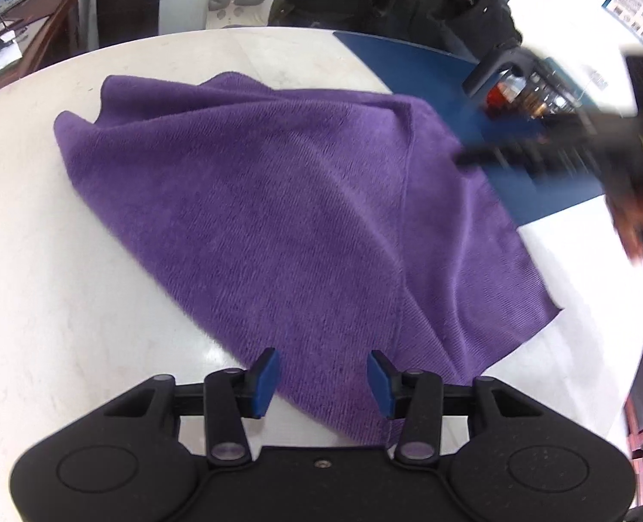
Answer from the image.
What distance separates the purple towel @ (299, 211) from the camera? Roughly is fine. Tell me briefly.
The depth at the purple towel @ (299, 211) is 213 mm.
